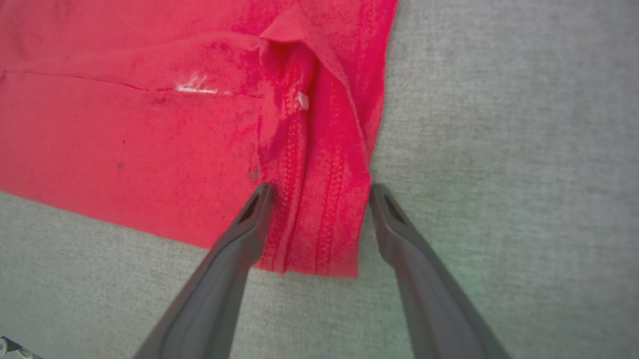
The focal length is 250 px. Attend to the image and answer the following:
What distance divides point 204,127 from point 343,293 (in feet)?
0.33

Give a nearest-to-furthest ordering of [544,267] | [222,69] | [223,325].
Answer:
[223,325] < [544,267] < [222,69]

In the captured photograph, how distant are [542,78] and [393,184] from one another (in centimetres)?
7.1

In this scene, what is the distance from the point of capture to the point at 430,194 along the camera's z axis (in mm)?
96

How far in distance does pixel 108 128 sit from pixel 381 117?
145 mm

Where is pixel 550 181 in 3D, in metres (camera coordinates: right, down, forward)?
(0.087, 0.002, 0.089)

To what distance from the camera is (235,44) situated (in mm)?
112

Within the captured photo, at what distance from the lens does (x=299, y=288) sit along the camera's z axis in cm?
10.6

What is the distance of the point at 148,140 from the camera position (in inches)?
4.94

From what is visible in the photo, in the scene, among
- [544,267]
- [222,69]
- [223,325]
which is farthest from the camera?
[222,69]

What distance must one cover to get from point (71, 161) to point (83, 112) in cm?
3.0

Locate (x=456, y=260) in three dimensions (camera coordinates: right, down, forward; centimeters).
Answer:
(5.4, 3.3, 9.4)

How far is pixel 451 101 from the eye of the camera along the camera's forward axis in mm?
97

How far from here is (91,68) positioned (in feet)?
0.44

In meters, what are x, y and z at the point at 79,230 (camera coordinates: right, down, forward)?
(-0.139, 0.032, 0.135)

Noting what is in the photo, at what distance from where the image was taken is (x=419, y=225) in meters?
0.10

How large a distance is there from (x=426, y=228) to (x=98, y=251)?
0.17 metres

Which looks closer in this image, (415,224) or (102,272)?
(415,224)

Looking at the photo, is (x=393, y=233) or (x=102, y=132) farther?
(x=102, y=132)

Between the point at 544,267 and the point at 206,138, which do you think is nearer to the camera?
the point at 544,267

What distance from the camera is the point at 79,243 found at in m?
0.14

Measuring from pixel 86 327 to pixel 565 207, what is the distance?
0.808 ft

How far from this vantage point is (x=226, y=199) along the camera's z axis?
115 millimetres
